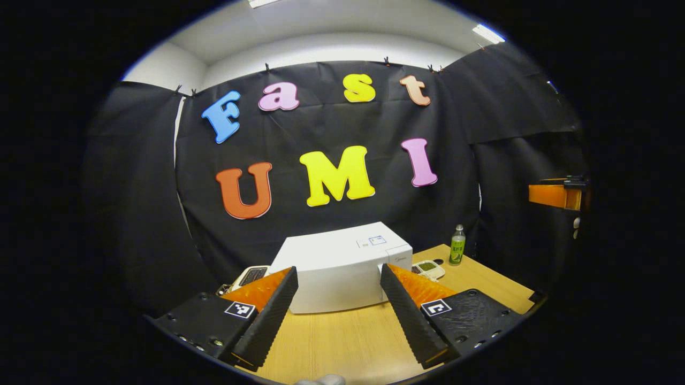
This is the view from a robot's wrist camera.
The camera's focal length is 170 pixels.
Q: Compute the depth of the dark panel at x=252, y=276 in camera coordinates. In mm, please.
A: 466 millimeters
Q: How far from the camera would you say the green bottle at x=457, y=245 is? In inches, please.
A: 21.1 inches
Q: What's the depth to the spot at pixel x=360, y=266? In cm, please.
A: 40.0 centimeters
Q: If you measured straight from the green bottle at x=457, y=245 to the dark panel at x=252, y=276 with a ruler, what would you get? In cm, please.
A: 77.2 centimeters
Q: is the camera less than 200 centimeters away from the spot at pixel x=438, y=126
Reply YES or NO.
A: YES
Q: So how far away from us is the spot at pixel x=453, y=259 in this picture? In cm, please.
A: 55.1 centimeters
